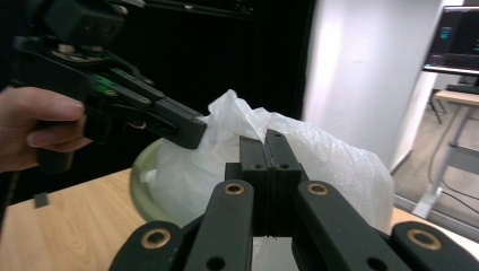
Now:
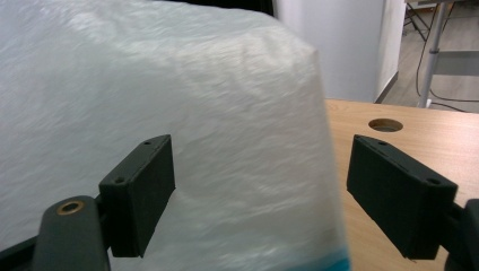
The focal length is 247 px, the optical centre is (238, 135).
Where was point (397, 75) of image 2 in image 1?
[410, 152]
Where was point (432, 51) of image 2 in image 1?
[451, 144]
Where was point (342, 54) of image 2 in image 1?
[364, 124]
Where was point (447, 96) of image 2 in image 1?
[458, 188]
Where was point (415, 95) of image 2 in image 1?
[425, 179]
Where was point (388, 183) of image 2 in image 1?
on the gripper
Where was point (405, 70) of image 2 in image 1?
[418, 149]
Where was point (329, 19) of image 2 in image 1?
[358, 89]
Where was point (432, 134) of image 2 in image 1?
out of view
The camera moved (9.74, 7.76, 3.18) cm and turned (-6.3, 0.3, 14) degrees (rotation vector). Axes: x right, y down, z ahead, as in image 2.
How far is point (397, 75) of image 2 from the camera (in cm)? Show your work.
Match in image 1: (410, 152)
Lens distortion: small
With the camera's turn undone = (410, 152) rotated by (6.3, -0.3, -14) degrees = (405, 83)
Disparity in x = 405 - 397 = 8 px, too small to triangulate
Estimated depth ≈ 218.2 cm
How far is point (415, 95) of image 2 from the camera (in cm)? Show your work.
Match in image 1: (425, 179)
Lens distortion: small
With the camera's turn undone = (425, 179) rotated by (6.3, -0.3, -14) degrees = (424, 106)
Disparity in y = 106 - 95 = 11 px
Pixels from centre = 106 - 135 = -29 px
Depth = (focal length · move down - pixels from centre · move ahead) / disparity = (247 · 7.76 - (-29) · 3.18) / 11 = (1916.72 - (-92.22)) / 11 = 2008.94 / 11 = 182.6 cm
